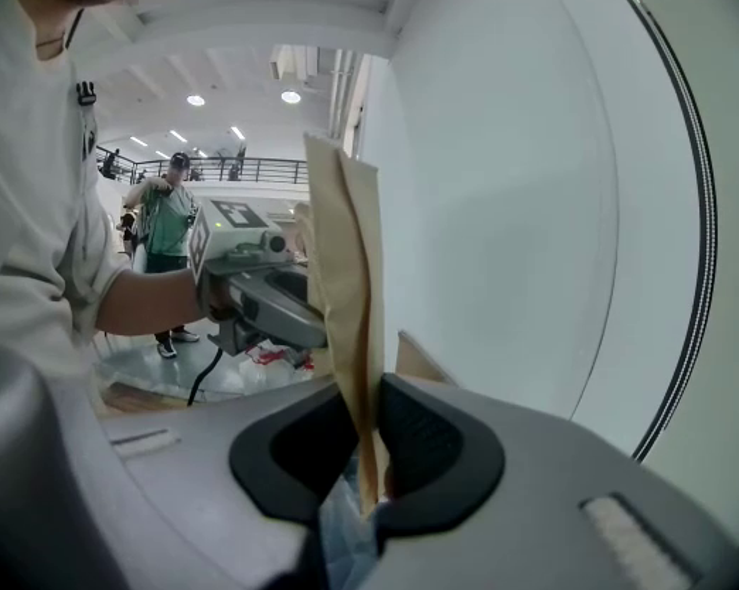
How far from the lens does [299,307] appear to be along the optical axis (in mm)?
160

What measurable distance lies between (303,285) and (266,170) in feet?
25.484

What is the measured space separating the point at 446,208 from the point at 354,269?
0.555 metres

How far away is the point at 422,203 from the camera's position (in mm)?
685

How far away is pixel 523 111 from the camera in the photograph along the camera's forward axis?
25.5 centimetres

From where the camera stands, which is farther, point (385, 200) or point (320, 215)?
point (385, 200)

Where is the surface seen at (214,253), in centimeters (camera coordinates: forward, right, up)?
(17.3, -14.6, 3.5)

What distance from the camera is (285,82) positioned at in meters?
3.922

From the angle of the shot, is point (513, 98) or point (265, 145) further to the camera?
point (265, 145)

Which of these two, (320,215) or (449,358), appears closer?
(320,215)

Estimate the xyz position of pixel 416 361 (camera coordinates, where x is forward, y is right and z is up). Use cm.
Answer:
(64.6, 14.5, -20.8)

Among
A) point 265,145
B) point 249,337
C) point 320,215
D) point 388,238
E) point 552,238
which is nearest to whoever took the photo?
point 320,215

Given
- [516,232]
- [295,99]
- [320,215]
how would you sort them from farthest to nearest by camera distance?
1. [295,99]
2. [516,232]
3. [320,215]

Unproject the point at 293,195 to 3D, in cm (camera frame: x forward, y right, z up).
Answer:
(635.2, -253.5, 322.1)

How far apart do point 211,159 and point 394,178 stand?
8.393 m

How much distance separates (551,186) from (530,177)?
4.9cm

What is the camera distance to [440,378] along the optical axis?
19.87 inches

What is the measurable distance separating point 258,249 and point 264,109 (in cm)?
821.5

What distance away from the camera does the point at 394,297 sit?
958 mm

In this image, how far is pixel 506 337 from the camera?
35.4 centimetres

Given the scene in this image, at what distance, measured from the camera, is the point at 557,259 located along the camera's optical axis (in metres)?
0.253

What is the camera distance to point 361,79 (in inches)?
126.70

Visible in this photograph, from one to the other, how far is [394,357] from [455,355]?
0.422 m
